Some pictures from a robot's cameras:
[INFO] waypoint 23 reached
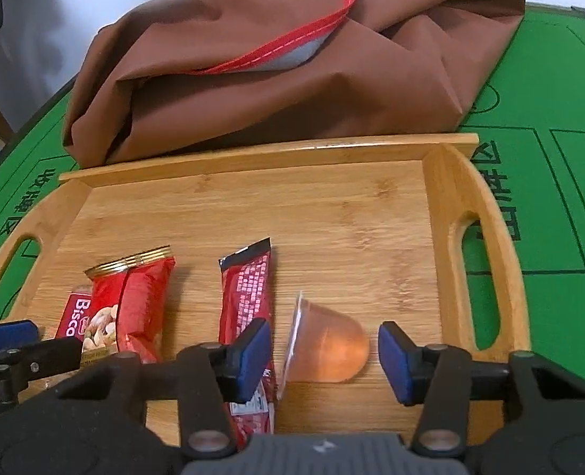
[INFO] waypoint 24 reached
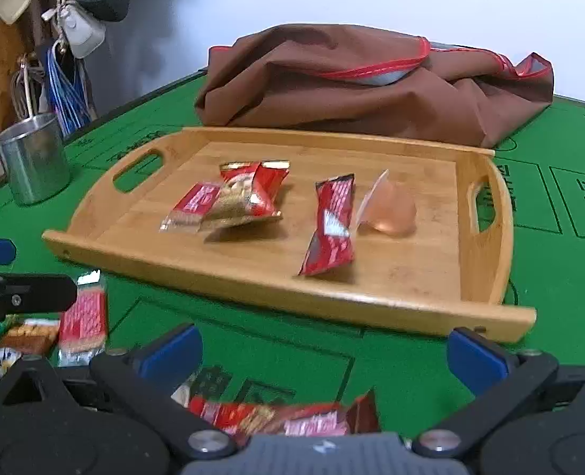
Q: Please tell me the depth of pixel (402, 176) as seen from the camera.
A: approx. 37.3 cm
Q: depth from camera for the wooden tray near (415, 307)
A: approx. 21.0 cm
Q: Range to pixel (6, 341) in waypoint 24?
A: approx. 22.0 cm
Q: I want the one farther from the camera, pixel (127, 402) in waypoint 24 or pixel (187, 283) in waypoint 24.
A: pixel (187, 283) in waypoint 24
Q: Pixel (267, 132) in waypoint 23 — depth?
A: approx. 29.0 cm
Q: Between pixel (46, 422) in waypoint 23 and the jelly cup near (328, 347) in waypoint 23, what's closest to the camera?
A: pixel (46, 422) in waypoint 23
